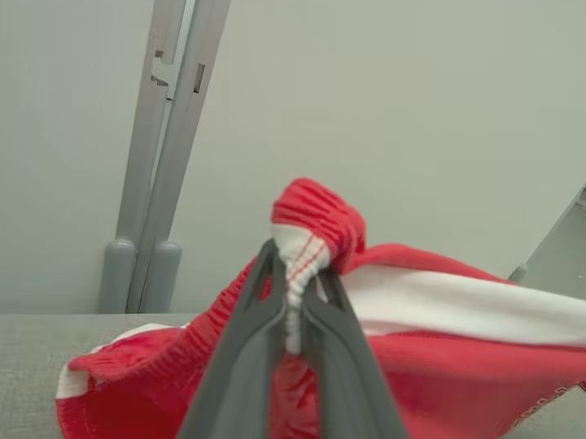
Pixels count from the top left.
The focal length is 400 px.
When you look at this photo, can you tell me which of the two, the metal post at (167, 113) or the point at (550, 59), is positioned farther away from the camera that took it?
the point at (550, 59)
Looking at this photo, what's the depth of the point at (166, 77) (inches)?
18.5 inches
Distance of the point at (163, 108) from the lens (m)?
0.487 meters
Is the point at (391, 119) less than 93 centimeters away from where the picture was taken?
yes
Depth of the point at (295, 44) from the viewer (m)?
0.506 meters
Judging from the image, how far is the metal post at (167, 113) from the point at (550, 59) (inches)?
25.7 inches
